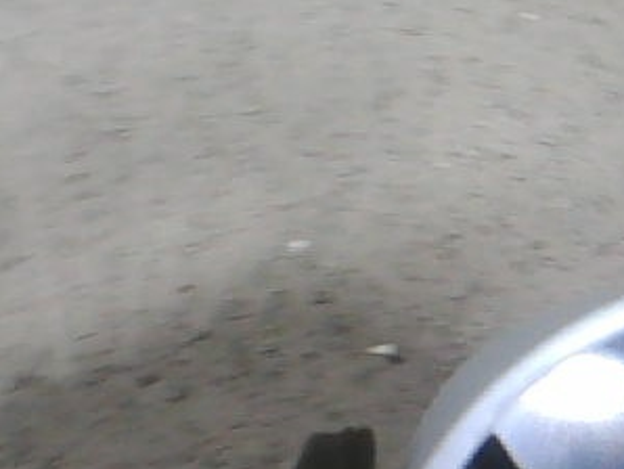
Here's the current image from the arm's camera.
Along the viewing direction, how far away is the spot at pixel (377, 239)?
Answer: ~28.1 centimetres
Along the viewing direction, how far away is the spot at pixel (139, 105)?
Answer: ~28.0 centimetres
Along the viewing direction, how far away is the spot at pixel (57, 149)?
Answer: ~27.1 centimetres
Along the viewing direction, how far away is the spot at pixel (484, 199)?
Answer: ~29.1 centimetres
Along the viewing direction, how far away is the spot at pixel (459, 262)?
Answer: ~28.4 centimetres
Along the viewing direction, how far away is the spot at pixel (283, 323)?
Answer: ~26.9 centimetres
